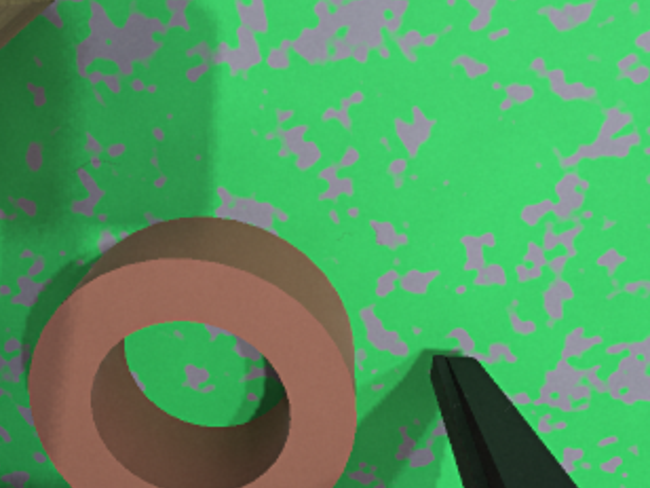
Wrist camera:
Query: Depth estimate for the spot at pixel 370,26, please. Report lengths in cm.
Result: 11.0 centimetres.
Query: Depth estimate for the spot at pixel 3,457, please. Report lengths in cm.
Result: 14.1 centimetres.
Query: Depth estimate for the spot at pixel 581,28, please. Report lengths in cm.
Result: 11.0 centimetres.
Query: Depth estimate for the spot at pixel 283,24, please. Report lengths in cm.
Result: 11.0 centimetres.
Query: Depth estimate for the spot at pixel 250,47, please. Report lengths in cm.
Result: 11.2 centimetres.
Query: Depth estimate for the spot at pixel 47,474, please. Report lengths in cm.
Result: 14.2 centimetres.
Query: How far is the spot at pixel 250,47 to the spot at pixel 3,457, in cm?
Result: 9.5 centimetres.
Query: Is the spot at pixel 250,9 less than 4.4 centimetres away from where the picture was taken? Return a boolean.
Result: False
